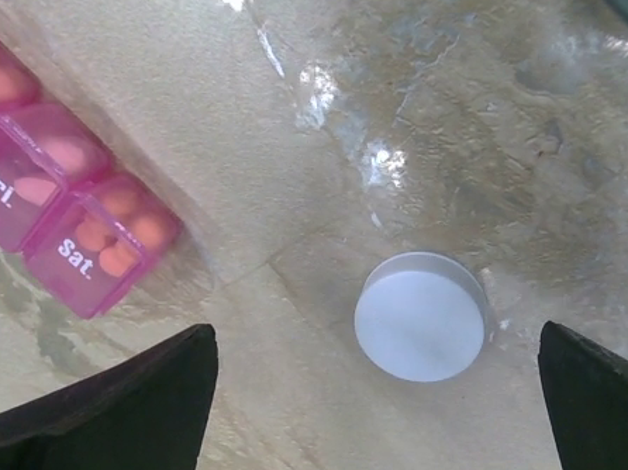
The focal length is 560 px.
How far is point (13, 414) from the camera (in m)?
0.086
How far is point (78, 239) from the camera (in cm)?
15.8
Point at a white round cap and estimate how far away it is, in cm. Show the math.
Location: (421, 306)
Endpoints: (355, 316), (485, 316)
Size in pixels = 485 − 355 = 130 px
True size ≈ 3.8 cm
Distance = focal length × true size ÷ size in pixels = 560 × 3.8 ÷ 130 = 16.4 cm
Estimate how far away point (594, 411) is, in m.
0.110
